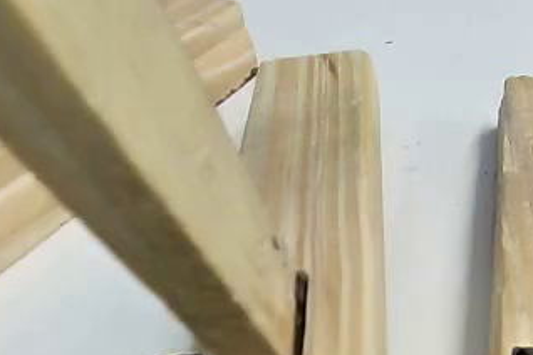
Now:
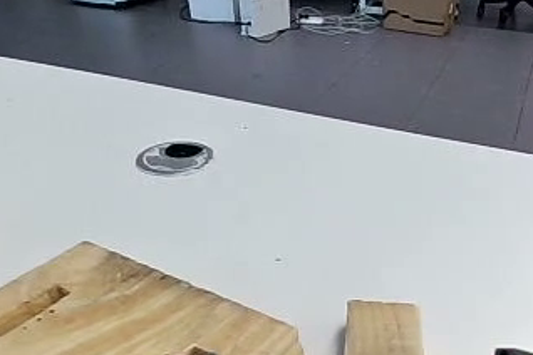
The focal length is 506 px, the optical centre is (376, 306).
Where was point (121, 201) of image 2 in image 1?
out of view
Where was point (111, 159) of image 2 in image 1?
out of view
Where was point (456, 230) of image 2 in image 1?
out of view
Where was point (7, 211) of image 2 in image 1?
out of view
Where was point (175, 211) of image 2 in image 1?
out of view
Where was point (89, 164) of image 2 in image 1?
out of view
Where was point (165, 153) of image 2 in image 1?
out of view
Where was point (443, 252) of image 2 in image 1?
out of view
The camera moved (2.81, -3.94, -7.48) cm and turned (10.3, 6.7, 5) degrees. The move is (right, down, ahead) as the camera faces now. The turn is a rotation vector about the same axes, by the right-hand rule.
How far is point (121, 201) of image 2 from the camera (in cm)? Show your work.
Match in image 1: out of view, so can't triangulate
Depth ≈ 33.3 cm
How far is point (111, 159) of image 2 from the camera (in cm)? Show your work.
Match in image 1: out of view, so can't triangulate
Depth ≈ 37.0 cm
